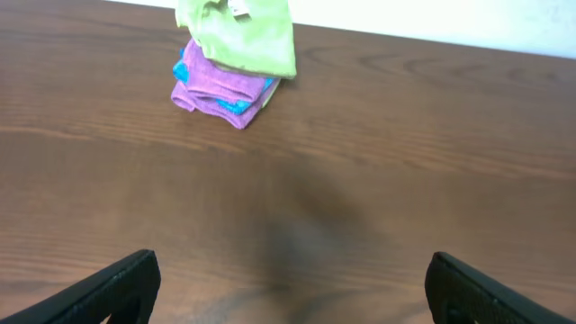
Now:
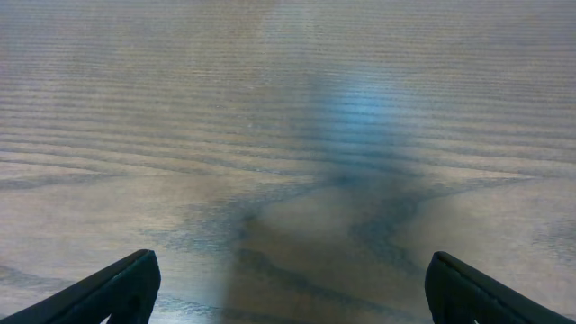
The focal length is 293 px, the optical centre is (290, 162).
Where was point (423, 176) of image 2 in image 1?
[324, 287]
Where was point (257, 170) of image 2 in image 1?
[236, 280]
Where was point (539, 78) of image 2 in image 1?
[390, 231]
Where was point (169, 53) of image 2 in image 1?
[187, 200]
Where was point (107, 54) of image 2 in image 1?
[148, 197]
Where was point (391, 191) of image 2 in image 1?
[307, 295]
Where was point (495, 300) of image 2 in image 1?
on the gripper
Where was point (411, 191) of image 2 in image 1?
[317, 296]
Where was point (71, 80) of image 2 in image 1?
[125, 213]
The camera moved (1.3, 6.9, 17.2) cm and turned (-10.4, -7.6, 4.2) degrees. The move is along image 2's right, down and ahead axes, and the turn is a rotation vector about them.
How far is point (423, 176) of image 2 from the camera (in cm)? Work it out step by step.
Same point in image 1: (324, 287)
Lens distortion: small
Without the rotation = (324, 287) rotated by (10.4, 7.6, -4.2) degrees = (368, 226)
Shift in x = 368 - 423 = -55 px
Pixels from centre = 368 - 290 = 78 px
Depth = (focal length * move right - pixels from centre * move ahead) / shift = (293 * 1.3 - 78 * 17.2) / (-55) = (380.9 - 1341.6) / (-55) = -960.7 / (-55) = 17.5 cm
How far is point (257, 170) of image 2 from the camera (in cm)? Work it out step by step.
Same point in image 1: (236, 280)
Lens distortion: small
Without the rotation = (236, 280) rotated by (10.4, 7.6, -4.2) degrees = (284, 223)
Shift in y = 223 - 170 = 53 px
Pixels from centre = 223 - 162 = 61 px
Depth = (focal length * move down - pixels from centre * move ahead) / shift = (293 * 6.9 - 61 * 17.2) / 53 = (2021.7 - 1049.2) / 53 = 972.5 / 53 = 18.3 cm
